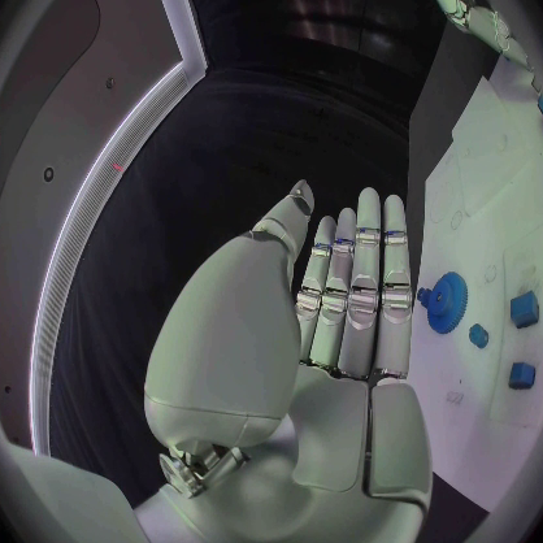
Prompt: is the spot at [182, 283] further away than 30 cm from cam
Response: Yes.

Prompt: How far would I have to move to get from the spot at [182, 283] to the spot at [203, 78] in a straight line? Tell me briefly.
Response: approx 161.9 cm

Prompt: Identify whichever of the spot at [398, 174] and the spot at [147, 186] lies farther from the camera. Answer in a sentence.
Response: The farther one is the spot at [147, 186].

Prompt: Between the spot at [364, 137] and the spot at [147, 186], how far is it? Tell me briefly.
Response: 123.0 cm

